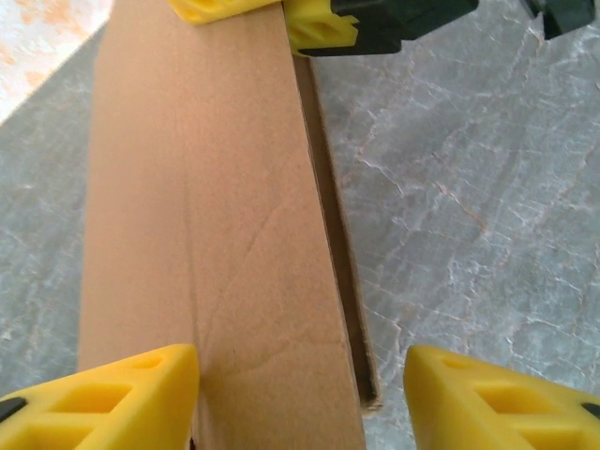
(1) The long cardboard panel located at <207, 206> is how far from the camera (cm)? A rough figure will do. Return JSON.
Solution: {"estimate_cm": 11}
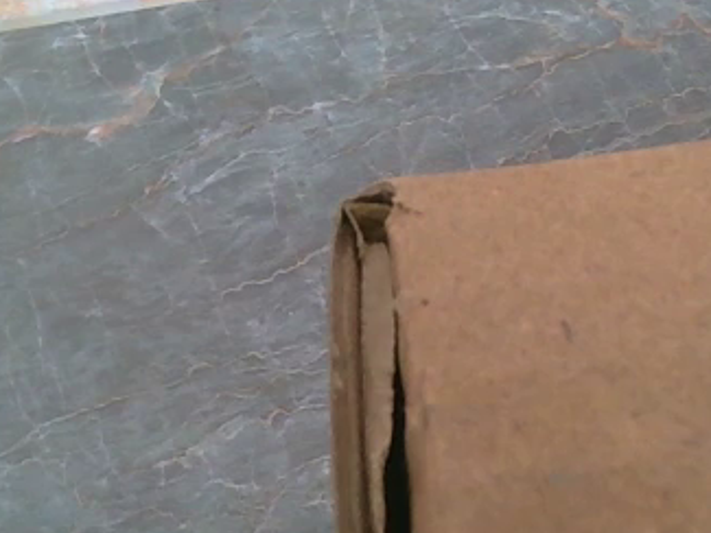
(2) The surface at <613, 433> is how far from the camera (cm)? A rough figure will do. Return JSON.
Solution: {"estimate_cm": 6}
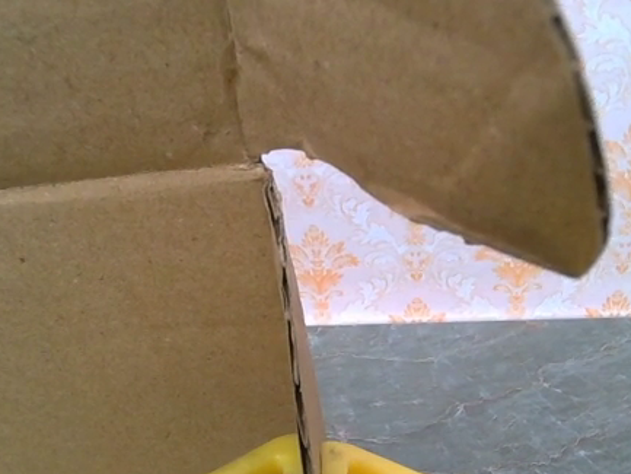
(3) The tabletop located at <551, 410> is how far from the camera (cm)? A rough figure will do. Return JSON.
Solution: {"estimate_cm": 31}
